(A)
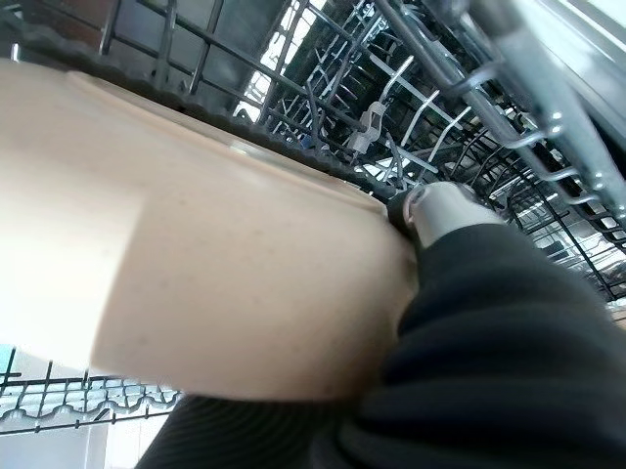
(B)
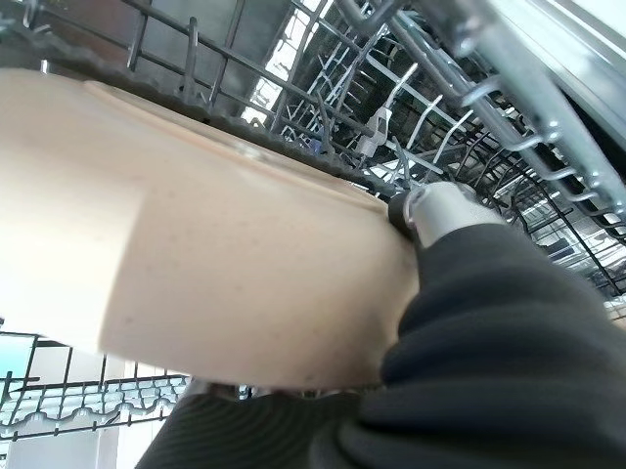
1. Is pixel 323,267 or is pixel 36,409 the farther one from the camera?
Pixel 36,409.
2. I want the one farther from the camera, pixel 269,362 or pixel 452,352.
Pixel 269,362.
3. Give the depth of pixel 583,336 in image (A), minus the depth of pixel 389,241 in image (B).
-4.4 centimetres.
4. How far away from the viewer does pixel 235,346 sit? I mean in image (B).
7.0 centimetres.
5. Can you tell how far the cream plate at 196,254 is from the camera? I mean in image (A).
6.3 centimetres.
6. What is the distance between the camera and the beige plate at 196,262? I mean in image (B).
6.5 centimetres.
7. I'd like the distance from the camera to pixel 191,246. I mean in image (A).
6.3 centimetres.
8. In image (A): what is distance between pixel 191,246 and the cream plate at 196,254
0.2 centimetres.
